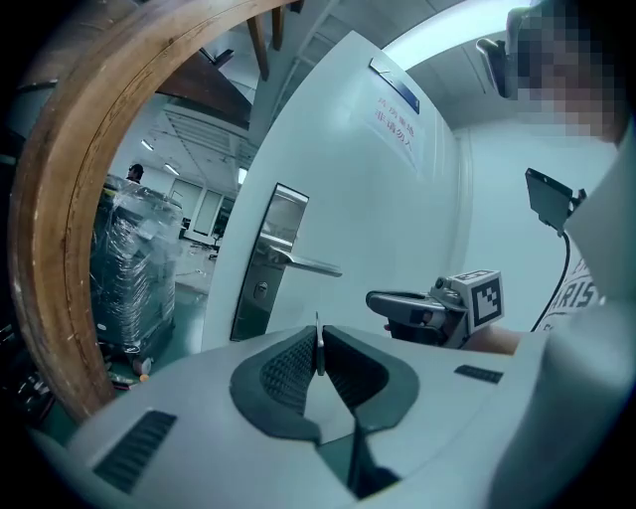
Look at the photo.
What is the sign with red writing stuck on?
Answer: the white door
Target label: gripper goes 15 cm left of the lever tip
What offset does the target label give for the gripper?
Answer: 15 cm
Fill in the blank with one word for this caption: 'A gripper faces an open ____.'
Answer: door
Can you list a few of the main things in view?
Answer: door, wooden arch, plastic-wrapped stack, gripper, person
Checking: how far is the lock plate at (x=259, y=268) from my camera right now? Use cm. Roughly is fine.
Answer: That's 27 centimetres.
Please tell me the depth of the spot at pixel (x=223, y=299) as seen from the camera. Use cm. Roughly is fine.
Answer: It's about 25 centimetres away.
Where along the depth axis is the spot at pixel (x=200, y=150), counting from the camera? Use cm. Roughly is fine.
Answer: Depth: 223 centimetres.
